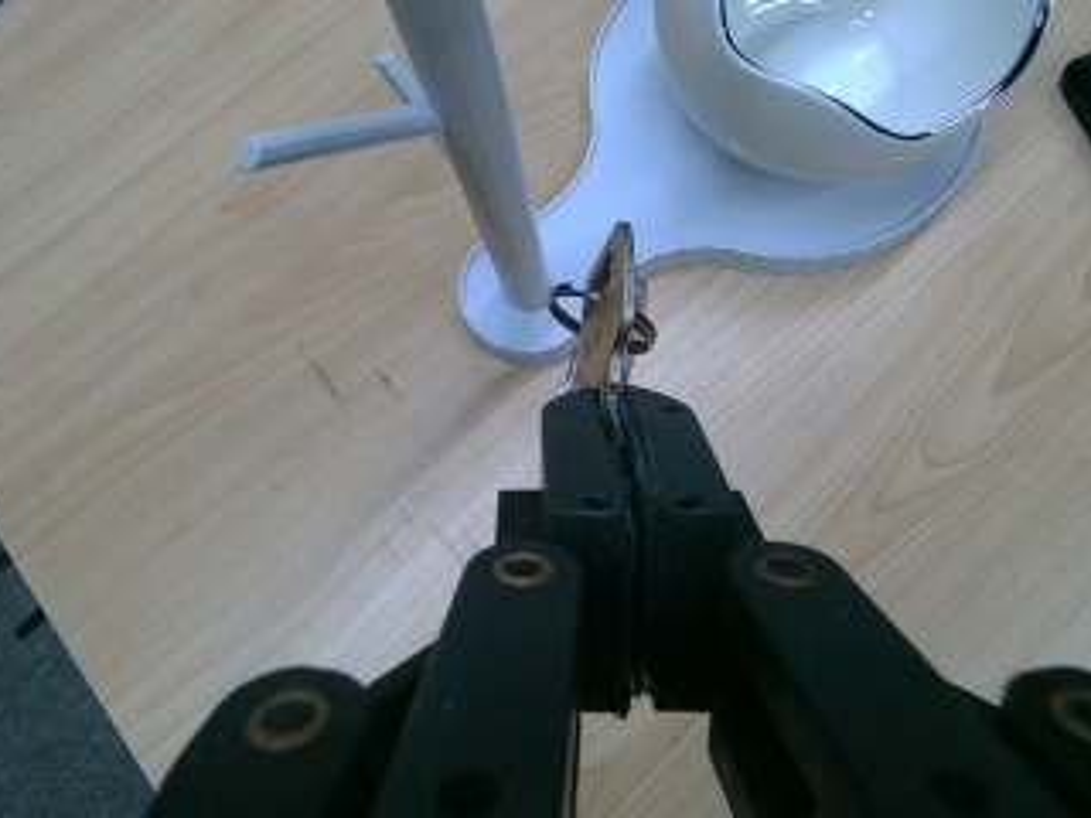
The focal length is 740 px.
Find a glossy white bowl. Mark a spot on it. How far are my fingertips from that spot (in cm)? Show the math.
Where the fingertips would meet: at (603, 451), depth ~ 11.2 cm
Glossy white bowl: at (877, 80), depth ~ 30.6 cm
Forward = object depth - fingertip depth = 30.6 - 11.2 = 19.4 cm
Right of the fingertips ~ 13.4 cm
Down from the fingertips ~ -14.4 cm
Total distance = sqrt(forward**2 + right**2 + down**2) = sqrt(19.4**2 + 13.4**2 + (-14.4)**2) = 27.6 cm
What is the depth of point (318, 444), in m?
0.30
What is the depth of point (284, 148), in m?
0.15
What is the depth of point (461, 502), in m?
0.29
